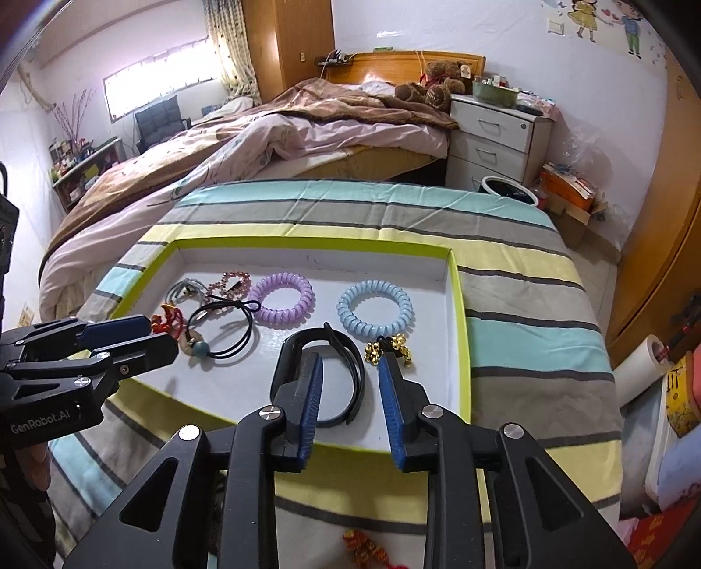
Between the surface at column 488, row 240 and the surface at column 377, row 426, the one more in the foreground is the surface at column 377, row 426.
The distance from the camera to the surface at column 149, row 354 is 11.3 cm.
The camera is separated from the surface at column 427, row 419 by 7.4 cm.
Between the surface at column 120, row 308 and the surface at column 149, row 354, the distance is 12.5 cm.
